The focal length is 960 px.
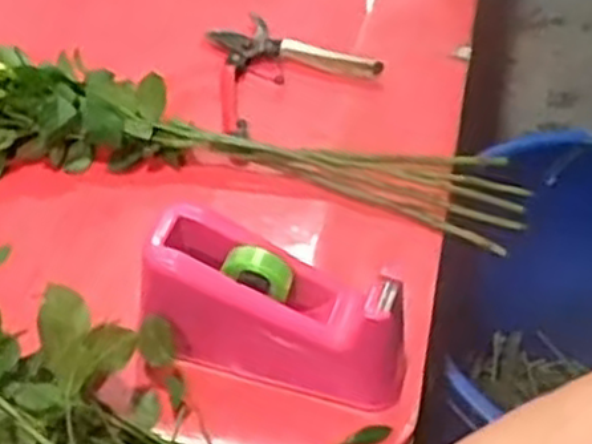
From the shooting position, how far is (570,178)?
1263 millimetres

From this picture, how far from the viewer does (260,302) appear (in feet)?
2.271

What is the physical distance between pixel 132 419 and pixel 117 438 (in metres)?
0.041

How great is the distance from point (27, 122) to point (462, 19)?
21.55 inches

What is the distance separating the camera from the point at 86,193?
2.817ft

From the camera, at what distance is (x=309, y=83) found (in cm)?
95.7

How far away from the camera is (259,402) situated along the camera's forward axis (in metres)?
0.740

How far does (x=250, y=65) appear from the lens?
0.979m

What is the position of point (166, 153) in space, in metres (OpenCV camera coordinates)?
(-0.120, -0.063, 0.876)

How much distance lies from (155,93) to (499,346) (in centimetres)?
83.8

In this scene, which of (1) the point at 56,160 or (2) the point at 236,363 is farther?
(1) the point at 56,160

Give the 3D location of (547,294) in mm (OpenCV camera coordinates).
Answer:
(366, 105, 1427)

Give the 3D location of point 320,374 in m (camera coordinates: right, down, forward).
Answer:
(0.018, 0.112, 0.714)

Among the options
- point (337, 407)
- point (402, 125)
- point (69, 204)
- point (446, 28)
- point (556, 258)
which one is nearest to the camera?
point (337, 407)

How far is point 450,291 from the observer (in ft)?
4.752

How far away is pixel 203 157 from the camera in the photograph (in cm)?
87.9

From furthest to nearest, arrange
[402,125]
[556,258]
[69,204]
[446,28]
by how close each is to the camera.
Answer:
[556,258] > [446,28] > [402,125] > [69,204]

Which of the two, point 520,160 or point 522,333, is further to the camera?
point 522,333

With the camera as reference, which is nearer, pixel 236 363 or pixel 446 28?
pixel 236 363

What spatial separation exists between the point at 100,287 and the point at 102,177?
11.8cm

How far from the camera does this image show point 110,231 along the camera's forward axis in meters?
0.826

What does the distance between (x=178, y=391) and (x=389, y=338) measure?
16.0 centimetres

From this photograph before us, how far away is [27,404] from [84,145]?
0.359m
